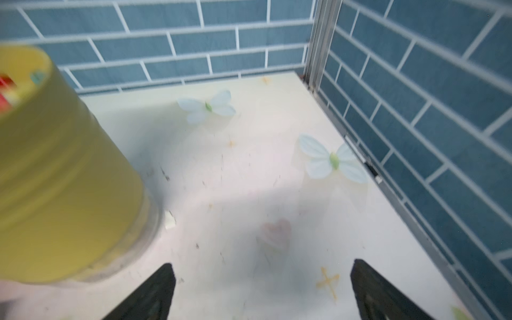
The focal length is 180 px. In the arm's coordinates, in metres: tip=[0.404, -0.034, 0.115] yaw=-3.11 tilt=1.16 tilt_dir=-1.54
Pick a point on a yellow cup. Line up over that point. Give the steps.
Yellow cup: pixel (55, 177)
Where the gripper would land: (256, 294)
Gap right in the image ≈ -0.114 m
Gap up in the image ≈ 0.036 m
Image right, in the arm's axes = (cos(yaw), sin(yaw)) = (cos(-3.11), sin(-3.11)) = (-1.000, -0.032)
Image up, in the arm's axes = (-sin(yaw), cos(yaw)) = (0.032, -1.000)
Move = gap right · image right + gap up · image up = -0.114 · (-1.000, -0.032) + 0.036 · (0.032, -1.000) = (0.115, -0.032) m
Target = tip + move = (0.404, -0.034) + (0.115, -0.032) = (0.519, -0.066) m
Distance to move = √(0.115² + (-0.032)²) = 0.119 m
Already lined up (within 0.02 m)? 0.119 ≥ 0.02, so no
